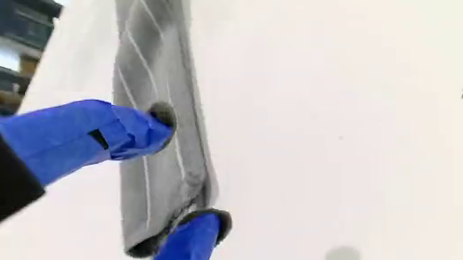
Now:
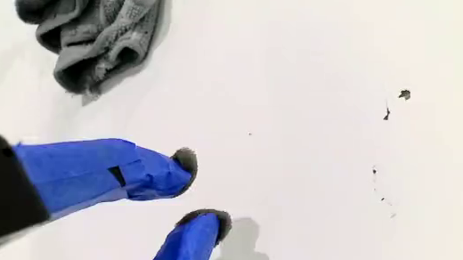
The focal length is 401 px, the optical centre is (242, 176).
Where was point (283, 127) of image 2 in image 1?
[374, 128]
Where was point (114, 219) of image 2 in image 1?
[240, 238]
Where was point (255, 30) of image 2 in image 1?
[320, 56]
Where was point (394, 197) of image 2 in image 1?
out of view
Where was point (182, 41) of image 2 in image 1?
[251, 79]
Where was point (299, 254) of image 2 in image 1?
[423, 222]
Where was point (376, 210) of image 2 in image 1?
out of view
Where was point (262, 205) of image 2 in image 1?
[376, 193]
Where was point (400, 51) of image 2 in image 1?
[459, 46]
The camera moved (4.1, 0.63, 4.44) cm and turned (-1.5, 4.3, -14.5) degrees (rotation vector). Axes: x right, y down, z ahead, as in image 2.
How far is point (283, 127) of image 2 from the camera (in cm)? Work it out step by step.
In image 1: (374, 128)
Lens distortion: small
Corrected for the turn = (374, 128) rotated by (1.5, -4.3, 14.5) degrees = (351, 149)
Parallax in x = 351 - 283 = 68 px
Pixels from centre = 351 - 242 = 109 px
Depth = (focal length × move right - pixels from centre × move ahead) / parallax = (401 × 4.1 - 109 × 4.44) / 68 = (1644.1 - 483.96) / 68 = 1160.14 / 68 = 17.1 cm
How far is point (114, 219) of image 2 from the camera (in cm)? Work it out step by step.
In image 1: (240, 238)
Lens distortion: small
Corrected for the turn = (240, 238) rotated by (1.5, -4.3, 14.5) degrees = (196, 221)
Parallax in x = 196 - 114 = 82 px
Pixels from centre = 196 - 242 = -46 px
Depth = (focal length × move right - pixels from centre × move ahead) / parallax = (401 × 4.1 - (-46) × 4.44) / 82 = (1644.1 - (-204.24)) / 82 = 1848.34 / 82 = 22.5 cm
